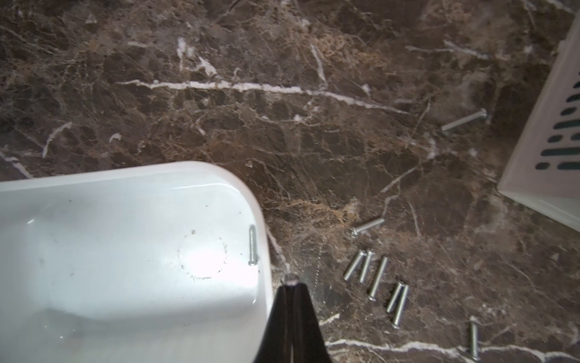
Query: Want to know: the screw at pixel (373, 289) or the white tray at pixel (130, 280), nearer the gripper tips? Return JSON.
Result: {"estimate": "screw"}
